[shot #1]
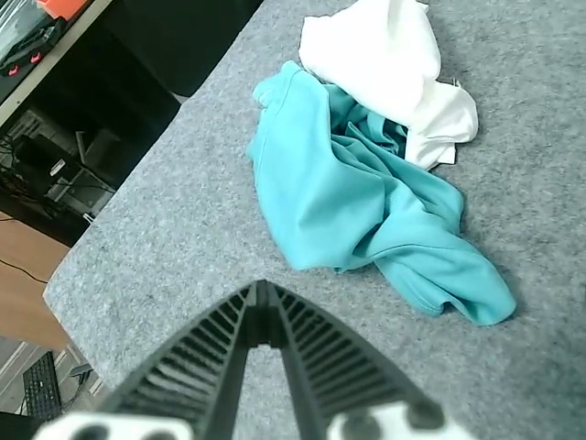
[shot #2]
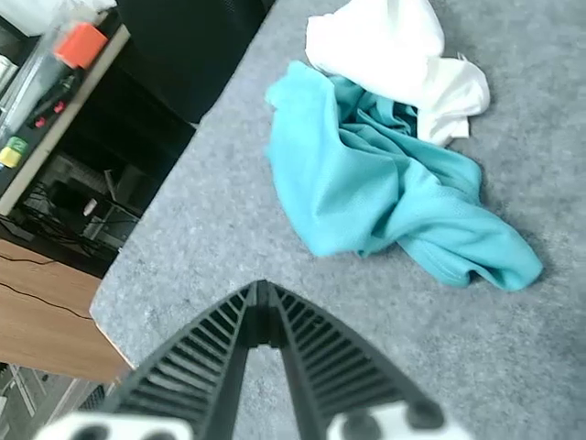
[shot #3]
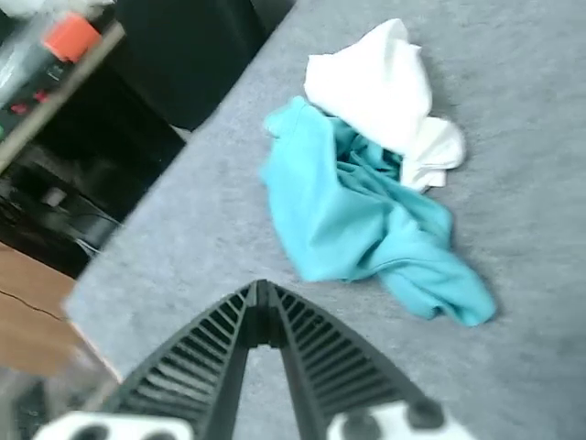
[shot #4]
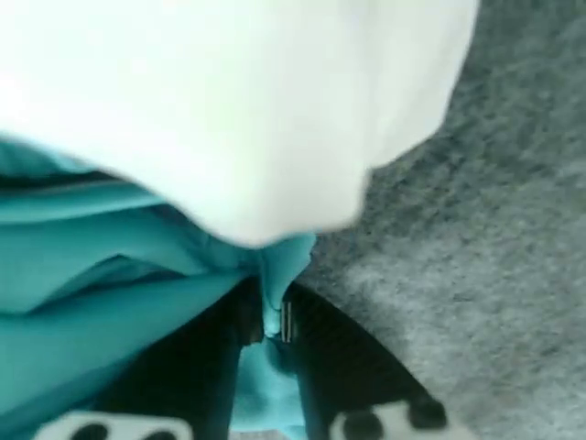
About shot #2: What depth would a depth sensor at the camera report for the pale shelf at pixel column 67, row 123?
Around 920 millimetres
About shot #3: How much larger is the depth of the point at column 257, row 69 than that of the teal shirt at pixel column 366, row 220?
Around 266 millimetres
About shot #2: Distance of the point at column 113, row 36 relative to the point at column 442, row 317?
Around 933 millimetres
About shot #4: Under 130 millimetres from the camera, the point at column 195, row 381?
Yes
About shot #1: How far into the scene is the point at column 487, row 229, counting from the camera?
Around 257 millimetres
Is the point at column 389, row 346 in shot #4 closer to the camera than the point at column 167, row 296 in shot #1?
Yes
